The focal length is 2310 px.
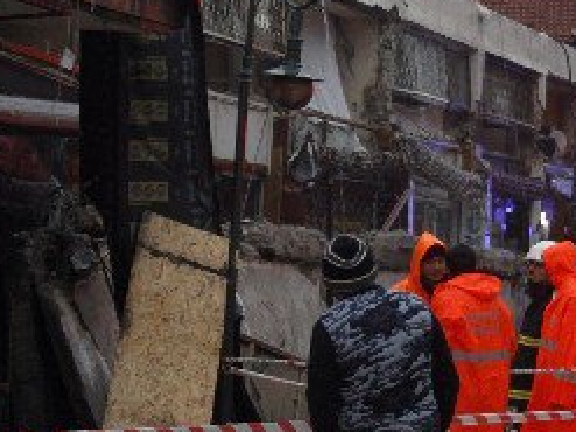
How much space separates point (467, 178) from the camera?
2940cm

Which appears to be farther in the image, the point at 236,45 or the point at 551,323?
the point at 236,45

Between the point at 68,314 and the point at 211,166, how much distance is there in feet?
4.40

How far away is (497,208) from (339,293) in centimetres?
2361

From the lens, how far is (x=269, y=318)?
16825 mm

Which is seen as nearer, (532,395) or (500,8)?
(532,395)

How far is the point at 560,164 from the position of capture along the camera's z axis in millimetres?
37253

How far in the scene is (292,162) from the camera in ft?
80.6

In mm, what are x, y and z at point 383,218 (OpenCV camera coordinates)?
(1130, 28, 27323)

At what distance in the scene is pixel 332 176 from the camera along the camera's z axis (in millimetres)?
25576

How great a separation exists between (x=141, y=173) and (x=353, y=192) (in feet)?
39.4

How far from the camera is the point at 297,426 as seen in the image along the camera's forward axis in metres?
11.9

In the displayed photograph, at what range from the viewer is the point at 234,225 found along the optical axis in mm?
12805

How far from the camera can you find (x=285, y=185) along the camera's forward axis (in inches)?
971

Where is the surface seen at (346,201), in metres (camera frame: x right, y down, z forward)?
(0.67, -0.16, 26.46)

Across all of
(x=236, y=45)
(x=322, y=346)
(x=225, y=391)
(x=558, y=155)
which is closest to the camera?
(x=322, y=346)

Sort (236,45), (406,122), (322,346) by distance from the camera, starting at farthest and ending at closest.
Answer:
1. (406,122)
2. (236,45)
3. (322,346)

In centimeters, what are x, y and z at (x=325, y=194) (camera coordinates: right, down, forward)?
(41, -23, 2567)

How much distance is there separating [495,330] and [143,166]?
2.57m

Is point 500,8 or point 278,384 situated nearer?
point 278,384

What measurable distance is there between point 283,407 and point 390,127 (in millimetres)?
12948

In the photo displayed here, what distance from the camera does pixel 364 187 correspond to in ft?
88.3

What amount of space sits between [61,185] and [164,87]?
1.20m
